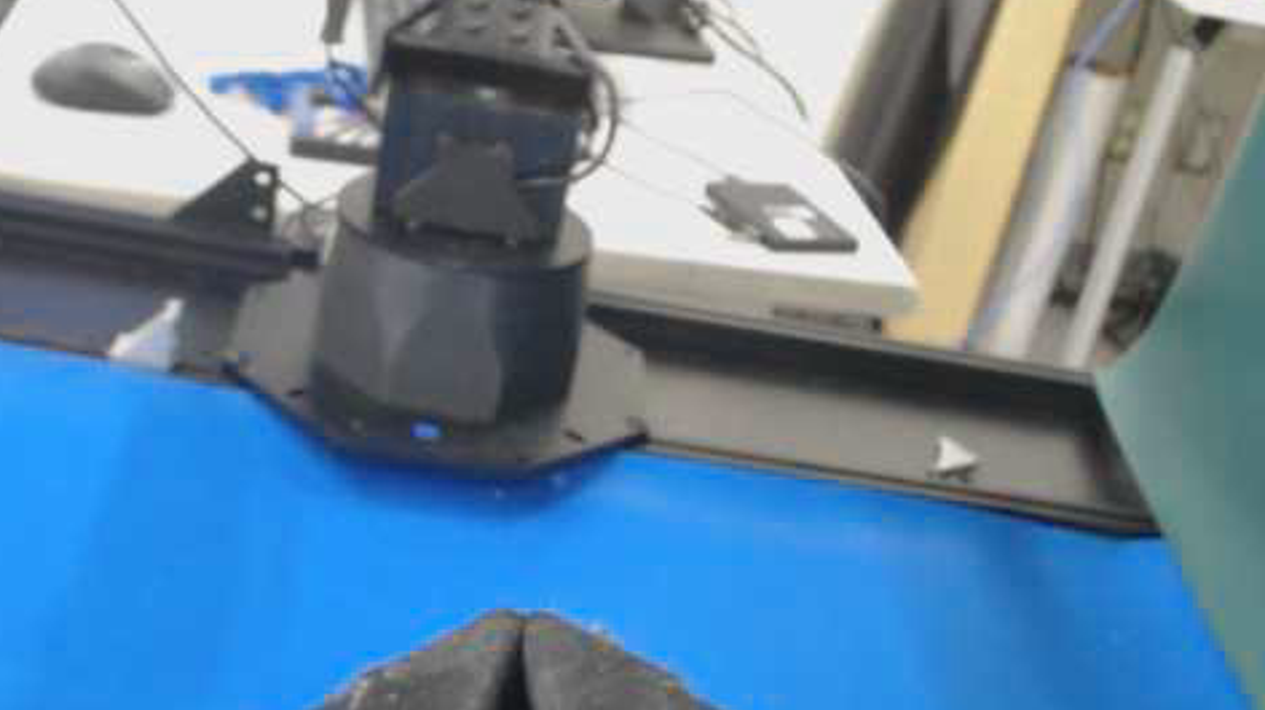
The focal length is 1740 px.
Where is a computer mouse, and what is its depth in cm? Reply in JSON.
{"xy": [105, 81], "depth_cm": 106.5}
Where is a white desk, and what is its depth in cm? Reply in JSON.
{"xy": [140, 140], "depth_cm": 103.1}
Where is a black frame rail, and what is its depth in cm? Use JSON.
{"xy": [861, 416], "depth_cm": 81.4}
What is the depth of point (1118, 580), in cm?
70.5
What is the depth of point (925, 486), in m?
0.75
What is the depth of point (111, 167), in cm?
98.7
